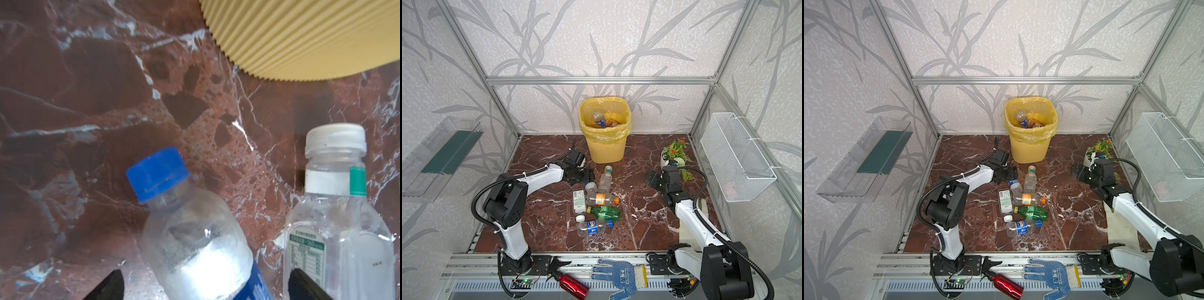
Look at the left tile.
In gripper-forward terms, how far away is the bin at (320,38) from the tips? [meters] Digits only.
0.053

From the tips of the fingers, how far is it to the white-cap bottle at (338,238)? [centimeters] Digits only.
8.9

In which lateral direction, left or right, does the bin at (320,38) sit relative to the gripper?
right

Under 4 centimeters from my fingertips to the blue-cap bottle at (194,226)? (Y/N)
Y

